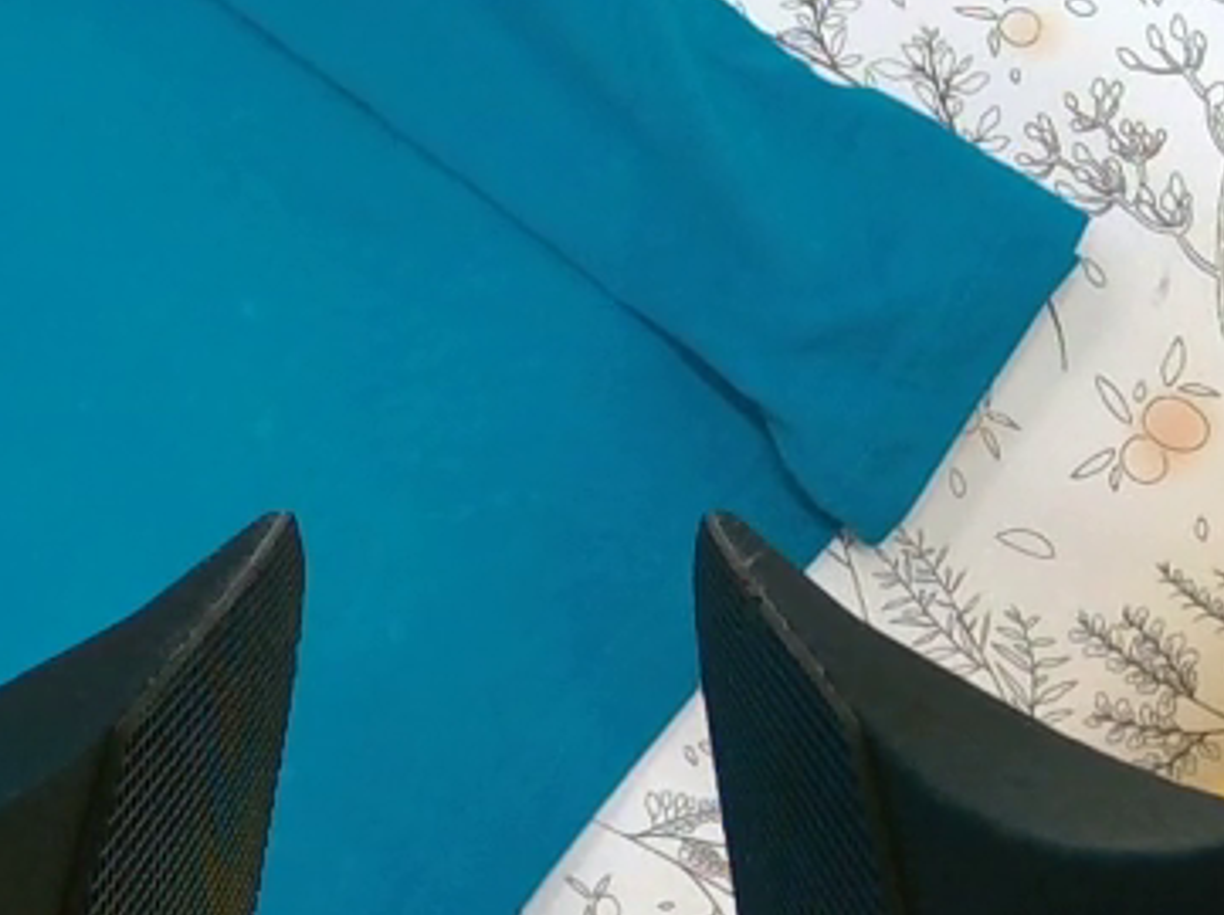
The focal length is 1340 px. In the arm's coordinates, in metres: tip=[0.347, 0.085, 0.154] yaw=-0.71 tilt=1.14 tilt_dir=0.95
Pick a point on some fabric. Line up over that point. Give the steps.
Fabric: at (35, 137)
Where the gripper would land: (623, 634)
Gap right in the picture ≈ -0.147 m
Gap up in the picture ≈ 0.125 m
Picture right, in the arm's axes = (cos(yaw), sin(yaw)) = (cos(-0.71), sin(-0.71)) = (0.758, -0.652)
Picture up, in the arm's axes = (-sin(yaw), cos(yaw)) = (0.652, 0.758)
Move = gap right * picture right + gap up * picture up = -0.147 * (0.758, -0.652) + 0.125 * (0.652, 0.758) = (-0.030, 0.191) m
New position = tip + move = (0.347, 0.085) + (-0.030, 0.191) = (0.317, 0.276) m
Distance to move = sqrt((-0.030)^2 + 0.191^2) = 0.193 m
Lined up to begin with (within 0.02 m)? 0.193 >= 0.02, so no
